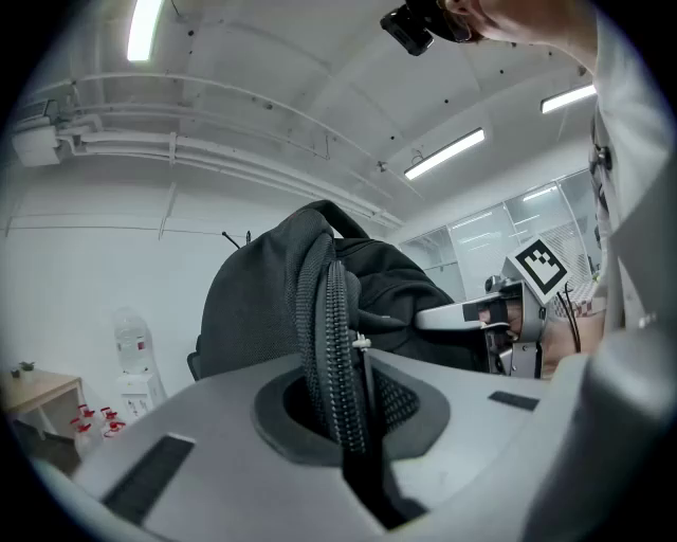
The spot at pixel 439,238: more than 2.1 m from the lens or not? Reply YES or NO.
YES.
How far does the spot at pixel 291,177 lie from the point of view of this shot in meters? Just the number.
1.73
I need the actual distance from the spot at pixel 243,160 to the spot at pixel 439,238, not the on-screen one. Give it in meters. Just the number.
3.50
